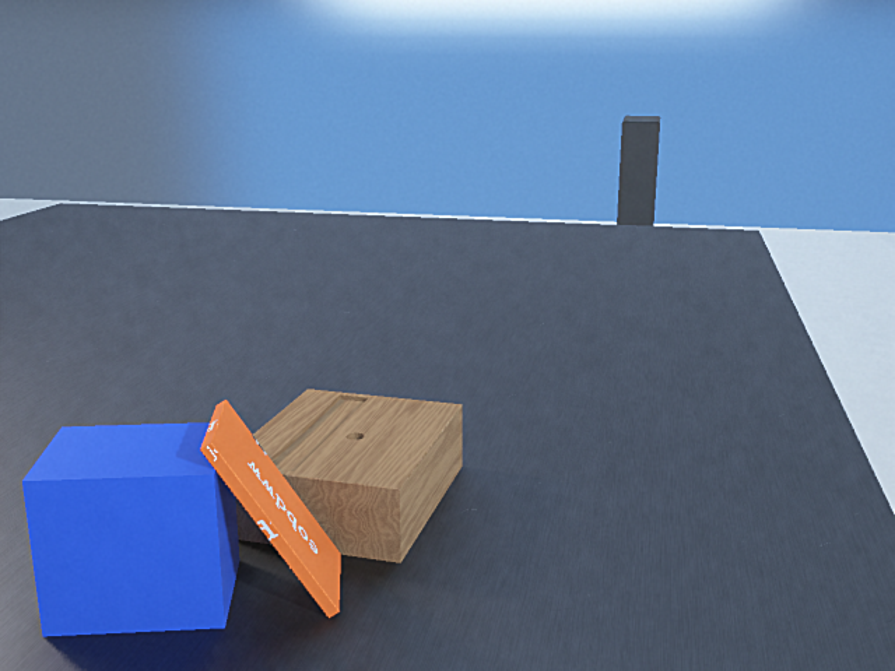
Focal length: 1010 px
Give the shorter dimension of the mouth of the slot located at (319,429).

0.020 m

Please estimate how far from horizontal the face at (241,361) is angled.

0 deg

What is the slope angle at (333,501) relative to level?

90 deg

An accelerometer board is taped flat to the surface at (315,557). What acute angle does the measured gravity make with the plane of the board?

31 deg

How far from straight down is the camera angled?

73 deg

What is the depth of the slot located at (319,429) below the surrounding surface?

0.003 m

